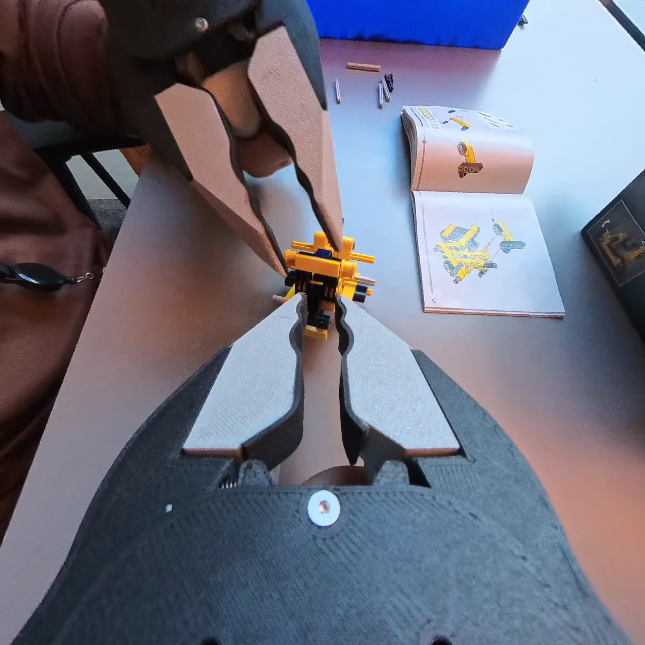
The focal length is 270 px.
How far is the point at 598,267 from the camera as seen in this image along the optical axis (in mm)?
213

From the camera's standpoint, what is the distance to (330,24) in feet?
1.099

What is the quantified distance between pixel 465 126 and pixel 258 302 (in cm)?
23.9

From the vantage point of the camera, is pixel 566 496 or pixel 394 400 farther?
pixel 566 496

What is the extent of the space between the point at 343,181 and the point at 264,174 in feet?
0.268

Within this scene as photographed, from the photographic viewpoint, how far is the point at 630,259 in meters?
0.190

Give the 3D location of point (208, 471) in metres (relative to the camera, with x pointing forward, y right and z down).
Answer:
(0.059, -0.025, 0.033)

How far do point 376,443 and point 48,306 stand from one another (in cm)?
30.3

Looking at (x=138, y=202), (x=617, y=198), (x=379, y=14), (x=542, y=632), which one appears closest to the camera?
(x=542, y=632)

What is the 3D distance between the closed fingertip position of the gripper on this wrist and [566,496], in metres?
0.176

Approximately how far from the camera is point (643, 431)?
165mm

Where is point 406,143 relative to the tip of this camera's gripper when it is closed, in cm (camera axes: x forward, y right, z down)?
(11.9, 8.5, -16.6)

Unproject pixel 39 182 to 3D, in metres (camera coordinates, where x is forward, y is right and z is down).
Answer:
(0.244, -0.256, -0.126)

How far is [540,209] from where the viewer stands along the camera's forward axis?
0.777ft

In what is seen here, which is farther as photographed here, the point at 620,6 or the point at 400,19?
the point at 620,6

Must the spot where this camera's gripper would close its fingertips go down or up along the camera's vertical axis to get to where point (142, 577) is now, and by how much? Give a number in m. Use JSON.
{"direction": "down", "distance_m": 0.053}

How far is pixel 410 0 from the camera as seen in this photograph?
0.309 metres

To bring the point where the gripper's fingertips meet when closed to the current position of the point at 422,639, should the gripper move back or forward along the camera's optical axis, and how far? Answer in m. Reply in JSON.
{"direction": "back", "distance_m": 0.116}

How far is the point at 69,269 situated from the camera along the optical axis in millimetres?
254

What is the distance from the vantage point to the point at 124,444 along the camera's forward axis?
0.161 m

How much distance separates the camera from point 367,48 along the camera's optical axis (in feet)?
1.127

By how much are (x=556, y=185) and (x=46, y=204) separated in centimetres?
46.9

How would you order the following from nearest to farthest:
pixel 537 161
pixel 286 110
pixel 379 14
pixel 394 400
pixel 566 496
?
pixel 394 400 < pixel 286 110 < pixel 566 496 < pixel 537 161 < pixel 379 14

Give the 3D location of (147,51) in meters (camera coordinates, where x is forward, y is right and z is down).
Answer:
(0.123, -0.079, -0.123)

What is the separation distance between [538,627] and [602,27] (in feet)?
2.157

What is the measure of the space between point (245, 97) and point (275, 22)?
0.036 metres

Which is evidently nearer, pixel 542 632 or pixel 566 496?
pixel 542 632
